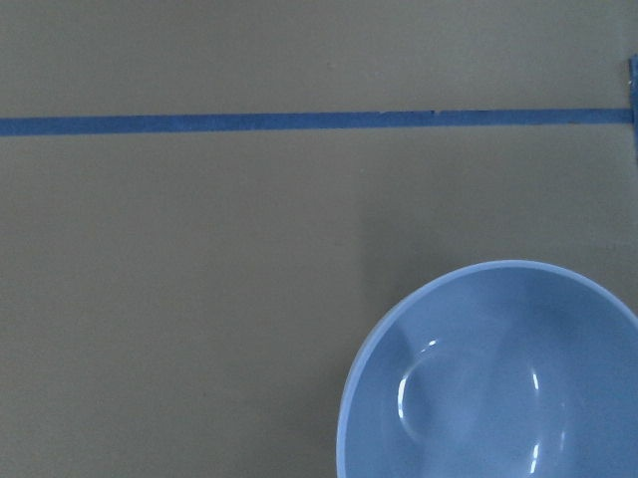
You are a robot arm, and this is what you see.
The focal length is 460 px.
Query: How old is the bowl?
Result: Can't tell from the photo.
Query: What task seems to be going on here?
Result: It isn't clear, as no action is visible.
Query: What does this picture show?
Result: A smooth, light blue bowl, partly cut off at the lower right, sits on a plain greyish-brown surface with a strip of blue running across it.
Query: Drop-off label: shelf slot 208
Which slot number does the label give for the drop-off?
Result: Slot 208.
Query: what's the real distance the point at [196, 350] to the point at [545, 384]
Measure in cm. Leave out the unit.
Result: 18.6
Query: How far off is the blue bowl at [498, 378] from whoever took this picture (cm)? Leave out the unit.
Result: 24.6
